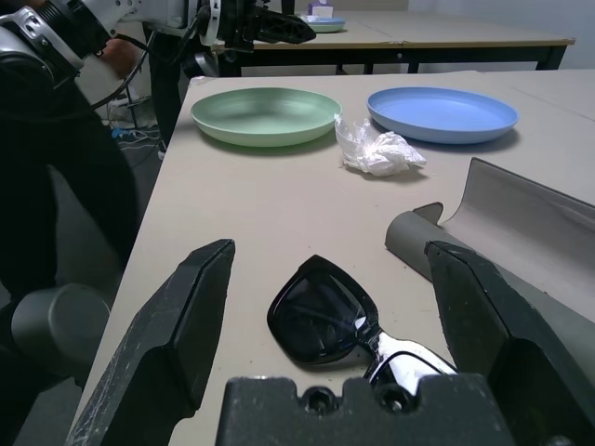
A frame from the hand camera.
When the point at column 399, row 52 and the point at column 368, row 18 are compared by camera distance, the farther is the point at column 368, row 18.
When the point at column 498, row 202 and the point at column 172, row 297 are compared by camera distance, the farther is the point at column 498, row 202.
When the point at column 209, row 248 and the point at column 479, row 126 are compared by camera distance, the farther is the point at column 479, row 126.
